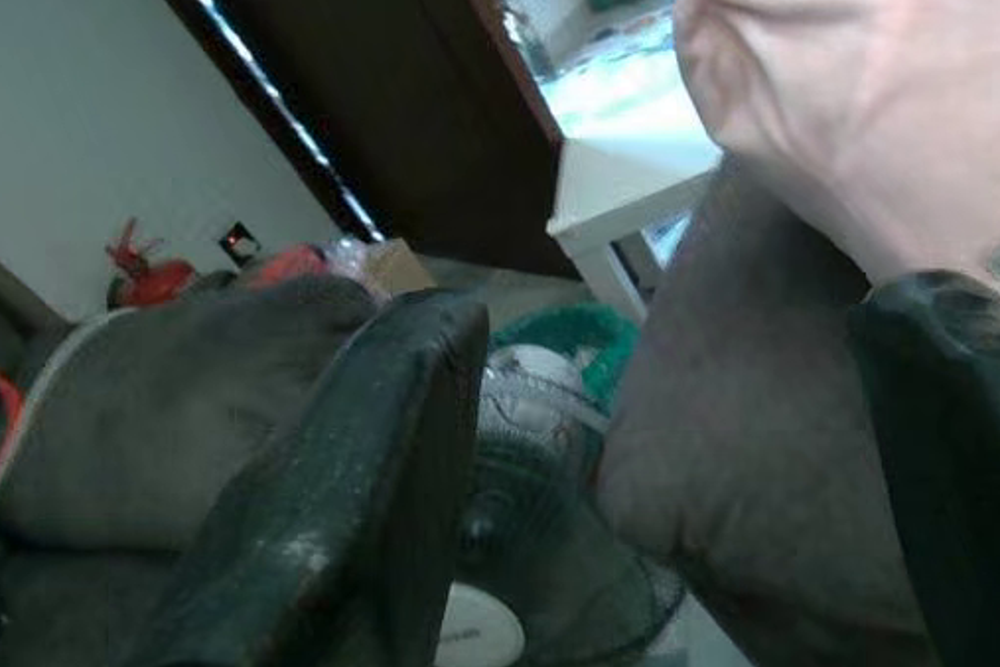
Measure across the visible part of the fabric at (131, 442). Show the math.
Physical span ≈ 34.3 cm
Edges: (47, 545), (258, 290)
Apparent span = √((258 - 47)² + (545 - 290)²) = 331 px
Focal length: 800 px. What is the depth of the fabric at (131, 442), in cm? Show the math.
Depth = focal length × physical span / apparent span = 800 × 34.3 / 331 = 82.9 cm
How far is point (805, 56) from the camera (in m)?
0.334
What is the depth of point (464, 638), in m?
0.568
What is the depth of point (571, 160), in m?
1.297
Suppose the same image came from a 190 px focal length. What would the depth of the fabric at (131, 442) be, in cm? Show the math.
Depth = focal length × physical span / apparent span = 190 × 34.3 / 331 = 19.7 cm
